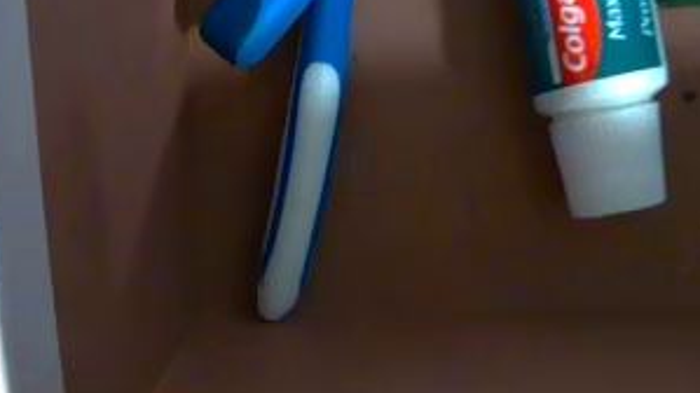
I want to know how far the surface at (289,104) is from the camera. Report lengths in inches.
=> 5.9
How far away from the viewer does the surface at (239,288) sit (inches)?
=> 6.0
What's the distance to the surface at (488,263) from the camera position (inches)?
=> 6.0
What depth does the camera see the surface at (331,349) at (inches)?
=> 5.4
